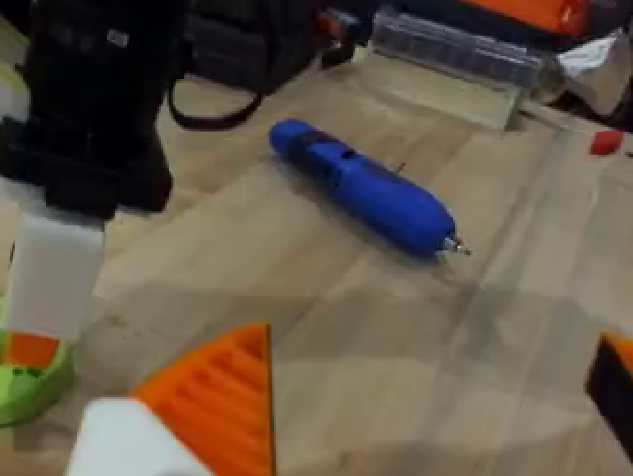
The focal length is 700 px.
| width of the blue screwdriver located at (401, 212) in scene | 4.3cm |
